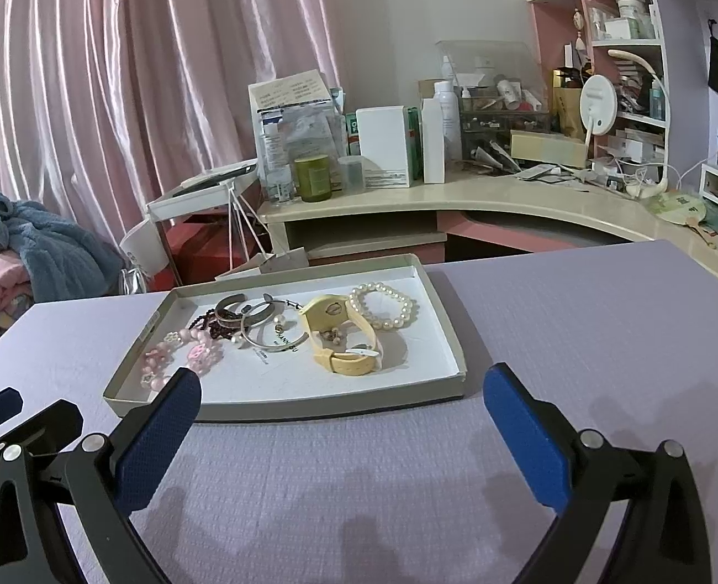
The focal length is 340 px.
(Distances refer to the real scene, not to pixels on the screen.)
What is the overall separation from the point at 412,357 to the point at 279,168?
1.832 ft

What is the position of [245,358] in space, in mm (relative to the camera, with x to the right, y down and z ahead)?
(-103, 62, 298)

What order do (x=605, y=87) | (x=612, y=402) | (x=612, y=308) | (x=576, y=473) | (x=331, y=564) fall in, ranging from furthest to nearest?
(x=605, y=87)
(x=612, y=308)
(x=612, y=402)
(x=331, y=564)
(x=576, y=473)

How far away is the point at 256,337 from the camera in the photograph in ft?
1.063

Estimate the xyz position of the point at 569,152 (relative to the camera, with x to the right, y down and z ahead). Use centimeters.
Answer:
(56.1, -35.4, 72.1)

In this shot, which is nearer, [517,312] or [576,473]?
[576,473]

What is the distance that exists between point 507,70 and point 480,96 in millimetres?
186

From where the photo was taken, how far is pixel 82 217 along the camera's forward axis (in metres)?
0.969

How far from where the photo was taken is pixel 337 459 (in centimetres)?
20.3

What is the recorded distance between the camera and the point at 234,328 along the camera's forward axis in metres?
0.337

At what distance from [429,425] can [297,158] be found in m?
0.646

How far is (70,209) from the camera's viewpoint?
0.946 metres

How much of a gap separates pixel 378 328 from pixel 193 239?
0.615m

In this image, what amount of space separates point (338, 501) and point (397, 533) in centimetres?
4.1

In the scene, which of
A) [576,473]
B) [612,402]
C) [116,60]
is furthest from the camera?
[116,60]

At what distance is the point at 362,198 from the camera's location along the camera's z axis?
708 mm

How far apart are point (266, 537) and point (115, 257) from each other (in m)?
1.235

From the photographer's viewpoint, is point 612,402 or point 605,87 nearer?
point 612,402

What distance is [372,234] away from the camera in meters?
0.758

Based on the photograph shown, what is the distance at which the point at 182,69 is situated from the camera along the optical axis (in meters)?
0.766

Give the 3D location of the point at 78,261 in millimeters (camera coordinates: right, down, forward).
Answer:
(-918, -85, 838)

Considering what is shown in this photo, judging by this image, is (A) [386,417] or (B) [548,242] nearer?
(A) [386,417]

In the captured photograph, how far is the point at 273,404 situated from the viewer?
8.64 inches
